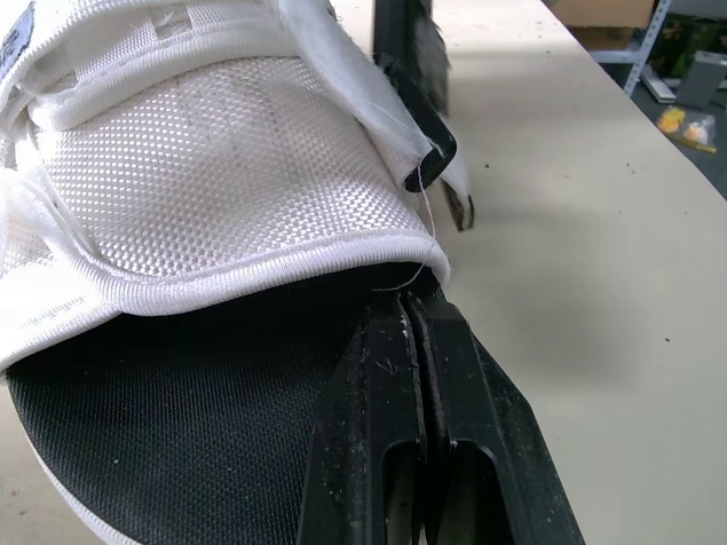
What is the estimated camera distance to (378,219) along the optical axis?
8.4 cm

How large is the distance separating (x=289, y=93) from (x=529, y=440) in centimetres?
7.8

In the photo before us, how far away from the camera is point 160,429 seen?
0.086m

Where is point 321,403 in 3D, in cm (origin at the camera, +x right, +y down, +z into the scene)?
(-0.6, 1.9, 6.6)

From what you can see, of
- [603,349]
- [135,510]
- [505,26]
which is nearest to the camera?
[135,510]

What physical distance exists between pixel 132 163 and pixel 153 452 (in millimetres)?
56

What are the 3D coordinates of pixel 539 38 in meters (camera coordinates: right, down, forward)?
(0.109, -0.145, 0.276)

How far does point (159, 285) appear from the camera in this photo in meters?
0.080

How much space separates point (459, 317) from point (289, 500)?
44 millimetres

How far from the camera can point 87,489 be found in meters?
0.080

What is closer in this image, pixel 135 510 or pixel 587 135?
pixel 135 510

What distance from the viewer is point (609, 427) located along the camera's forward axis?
0.106 meters

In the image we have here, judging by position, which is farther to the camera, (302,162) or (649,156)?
(649,156)

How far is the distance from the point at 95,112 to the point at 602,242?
0.152 meters

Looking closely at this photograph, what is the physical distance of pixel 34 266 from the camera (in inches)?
3.72

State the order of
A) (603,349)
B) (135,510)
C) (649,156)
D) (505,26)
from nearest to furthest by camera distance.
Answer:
(135,510), (603,349), (649,156), (505,26)

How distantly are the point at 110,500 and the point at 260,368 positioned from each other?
1.36 inches

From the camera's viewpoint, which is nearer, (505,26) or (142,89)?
(142,89)

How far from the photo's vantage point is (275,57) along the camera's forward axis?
0.312ft

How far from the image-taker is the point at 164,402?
89mm

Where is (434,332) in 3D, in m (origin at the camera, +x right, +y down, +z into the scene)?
(0.011, 0.010, 0.072)

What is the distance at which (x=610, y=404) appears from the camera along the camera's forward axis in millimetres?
110

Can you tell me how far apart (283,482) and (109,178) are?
67 mm
